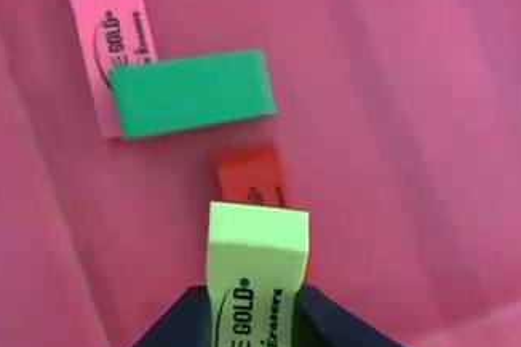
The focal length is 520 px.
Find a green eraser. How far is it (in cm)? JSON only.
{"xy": [198, 91], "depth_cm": 14.9}
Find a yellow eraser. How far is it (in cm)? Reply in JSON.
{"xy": [258, 237], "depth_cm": 9.9}
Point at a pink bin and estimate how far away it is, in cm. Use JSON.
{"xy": [486, 131], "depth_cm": 17.2}
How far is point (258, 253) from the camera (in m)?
0.099
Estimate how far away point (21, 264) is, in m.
0.157
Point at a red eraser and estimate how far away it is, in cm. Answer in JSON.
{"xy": [248, 165], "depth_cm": 15.7}
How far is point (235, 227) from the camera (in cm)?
10.0
